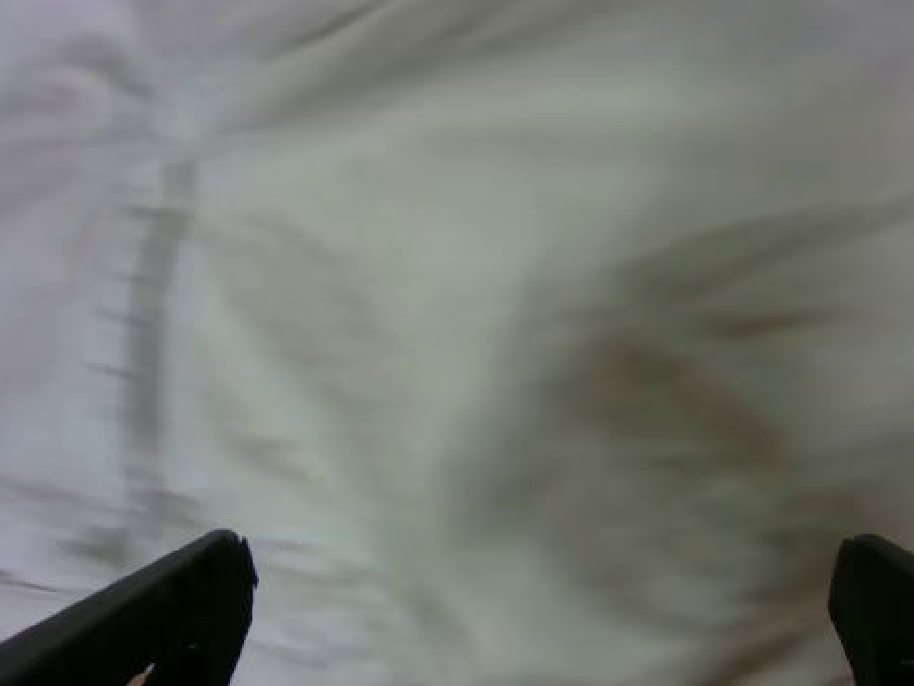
How far should I advance the hand so its fingertips are level with the blurred beige cloth seen at [548, 283], in inches? Answer: 5 inches
